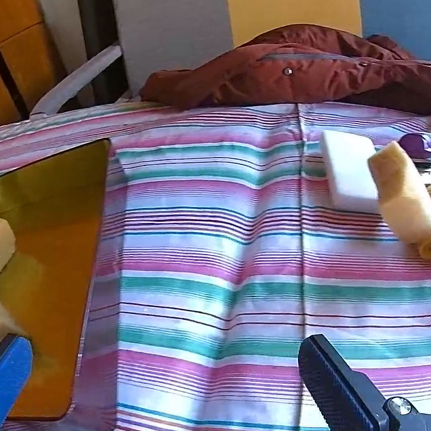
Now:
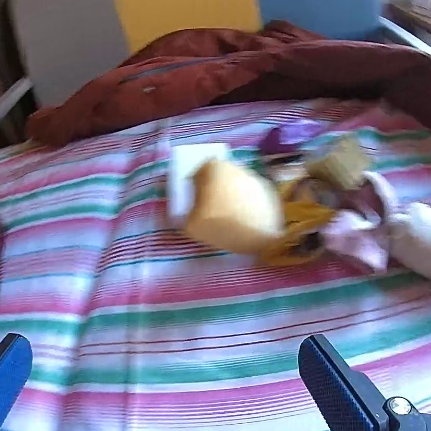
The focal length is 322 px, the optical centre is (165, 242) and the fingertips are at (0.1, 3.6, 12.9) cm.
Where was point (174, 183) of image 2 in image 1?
[333, 164]
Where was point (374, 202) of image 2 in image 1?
out of view
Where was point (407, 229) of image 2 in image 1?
out of view
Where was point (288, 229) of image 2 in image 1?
out of view
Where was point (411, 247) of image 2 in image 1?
out of view
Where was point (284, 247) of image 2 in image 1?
out of view
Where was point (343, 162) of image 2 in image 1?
out of view
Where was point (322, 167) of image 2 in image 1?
out of view
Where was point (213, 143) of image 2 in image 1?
[358, 136]
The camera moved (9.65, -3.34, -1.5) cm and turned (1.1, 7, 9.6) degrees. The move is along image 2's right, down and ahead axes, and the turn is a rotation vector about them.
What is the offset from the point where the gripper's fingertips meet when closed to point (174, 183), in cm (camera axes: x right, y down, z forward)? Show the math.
Same point in image 1: (333, 164)
Lens distortion: too large to triangulate
Depth by eye ≈ 28.5 cm
Right of the camera = (x − centre x) × depth / focal length = (174 − 165) × 28.5 / 322 = 0.8 cm
Down from the camera = (y − centre y) × depth / focal length = (183 − 242) × 28.5 / 322 = -5.2 cm
From the fingertips = (right, down, depth) − fingertips = (0.8, -5.2, 28.5) − (0.1, 3.6, 12.9) = (0.7, -8.8, 15.6) cm
Between the fingers? no
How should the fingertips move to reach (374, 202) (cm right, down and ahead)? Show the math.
Same point in image 1: out of view, so can't triangulate
Depth by eye ≈ 19.7 cm
Right of the camera ≈ 15.3 cm
Down from the camera ≈ -2.9 cm
From the fingertips = (right, down, depth) − fingertips = (15.3, -2.9, 19.7) − (0.1, 3.6, 12.9) = (15.2, -6.5, 6.8) cm
Between the fingers? no
